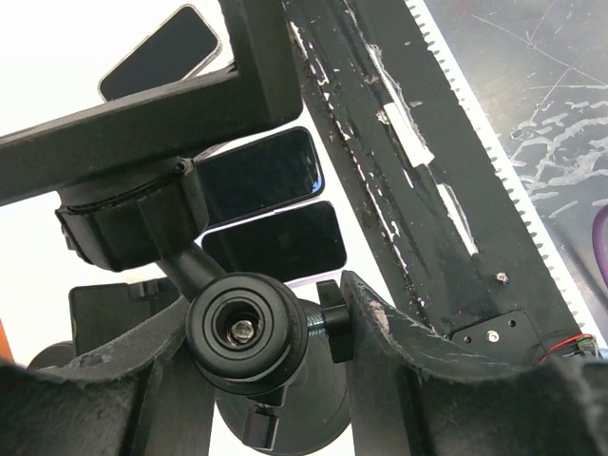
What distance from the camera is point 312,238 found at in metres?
0.407

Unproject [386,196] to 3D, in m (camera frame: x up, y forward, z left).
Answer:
(0.031, 0.406, -0.080)

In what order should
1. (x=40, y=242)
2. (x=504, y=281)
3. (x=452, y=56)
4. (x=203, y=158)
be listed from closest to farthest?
(x=504, y=281)
(x=452, y=56)
(x=203, y=158)
(x=40, y=242)

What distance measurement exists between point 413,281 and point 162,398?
346mm

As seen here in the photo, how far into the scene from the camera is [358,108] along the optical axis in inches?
16.46

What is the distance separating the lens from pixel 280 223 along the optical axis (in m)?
0.414

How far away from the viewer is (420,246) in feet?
1.291

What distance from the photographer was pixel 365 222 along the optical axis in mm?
409

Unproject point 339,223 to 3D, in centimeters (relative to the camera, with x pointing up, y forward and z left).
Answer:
(0.4, 41.3, -3.5)

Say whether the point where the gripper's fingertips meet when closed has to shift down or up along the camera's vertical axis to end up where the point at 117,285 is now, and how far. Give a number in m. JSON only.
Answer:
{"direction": "down", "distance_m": 0.037}

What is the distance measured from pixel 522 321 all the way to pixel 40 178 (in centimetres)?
38.4

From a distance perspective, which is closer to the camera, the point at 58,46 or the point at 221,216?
the point at 221,216

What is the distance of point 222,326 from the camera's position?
0.098m

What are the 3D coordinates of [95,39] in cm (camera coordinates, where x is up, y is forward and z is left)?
(23.2, 49.1, 25.7)

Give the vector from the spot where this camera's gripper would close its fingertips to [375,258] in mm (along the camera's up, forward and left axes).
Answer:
(-11, 254, -77)

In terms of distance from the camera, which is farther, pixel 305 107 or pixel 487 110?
pixel 305 107

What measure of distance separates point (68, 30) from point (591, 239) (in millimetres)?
618

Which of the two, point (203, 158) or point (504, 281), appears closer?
point (504, 281)

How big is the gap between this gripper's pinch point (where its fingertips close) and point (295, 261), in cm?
26.0

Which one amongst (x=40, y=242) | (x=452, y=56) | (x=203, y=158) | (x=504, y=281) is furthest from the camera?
(x=40, y=242)

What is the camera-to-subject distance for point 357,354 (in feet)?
0.375

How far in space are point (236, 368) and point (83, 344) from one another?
317 mm

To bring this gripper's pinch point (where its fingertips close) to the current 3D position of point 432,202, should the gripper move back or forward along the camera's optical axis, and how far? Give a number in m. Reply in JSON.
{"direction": "forward", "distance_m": 0.246}

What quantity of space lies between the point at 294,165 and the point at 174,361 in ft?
1.148

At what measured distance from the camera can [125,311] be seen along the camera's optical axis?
0.395 meters

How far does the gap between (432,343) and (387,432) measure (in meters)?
0.020

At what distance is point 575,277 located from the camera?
1.194ft
